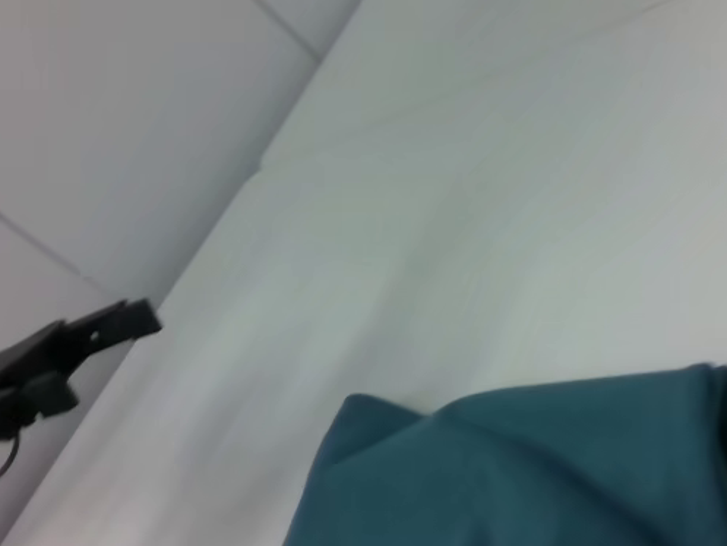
Checking: how far is the shirt at (552, 502) from my camera right now? Reply in plain English.
I'd estimate 335mm.
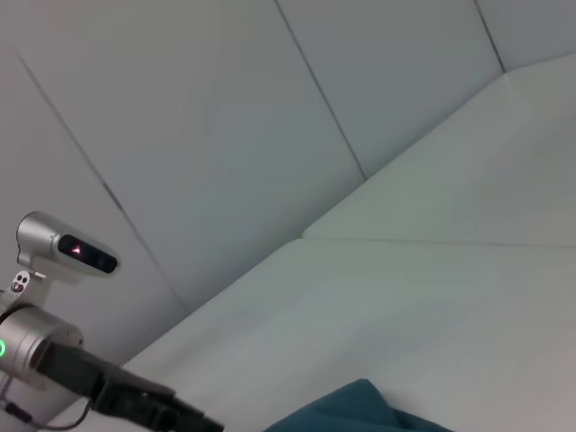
Checking: how far is the shirt at (382, 431) from my camera right now? Reply in plain English.
I'd estimate 434mm.
